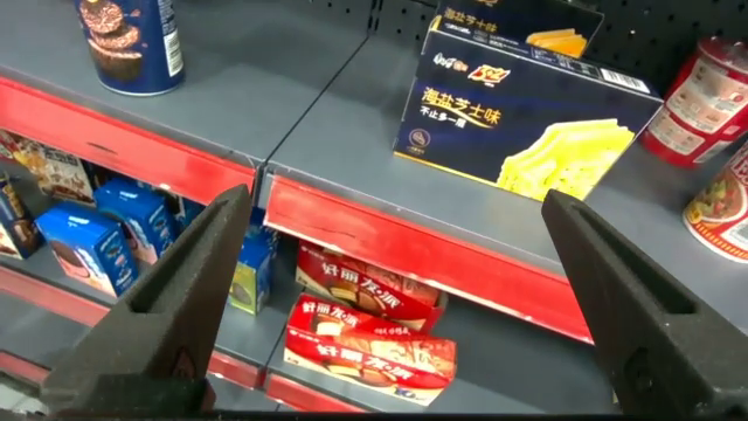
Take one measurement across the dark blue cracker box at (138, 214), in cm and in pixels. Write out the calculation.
Actual size: about 6.9 cm
Edges: (125, 226), (161, 197)
Size in pixels = sqrt((161 - 125)^2 + (226 - 197)^2) = 46 px
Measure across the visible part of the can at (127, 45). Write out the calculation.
Actual size: about 6.6 cm
Edges: (90, 52), (177, 36)
Size in pixels = sqrt((177 - 90)^2 + (52 - 36)^2) = 88 px
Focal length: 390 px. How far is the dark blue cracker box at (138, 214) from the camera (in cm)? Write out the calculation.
Depth = focal length * actual size / size in pixels = 390 * 6.9 / 46 = 58.5 cm
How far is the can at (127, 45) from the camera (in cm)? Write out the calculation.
Depth = focal length * actual size / size in pixels = 390 * 6.6 / 88 = 29.2 cm
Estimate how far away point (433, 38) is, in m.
0.268
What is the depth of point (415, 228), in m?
0.289
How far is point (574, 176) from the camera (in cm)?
31.1
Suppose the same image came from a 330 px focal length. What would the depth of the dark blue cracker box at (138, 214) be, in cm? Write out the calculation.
Depth = focal length * actual size / size in pixels = 330 * 6.9 / 46 = 49.5 cm
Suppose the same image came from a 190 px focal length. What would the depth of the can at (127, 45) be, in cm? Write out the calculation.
Depth = focal length * actual size / size in pixels = 190 * 6.6 / 88 = 14.2 cm
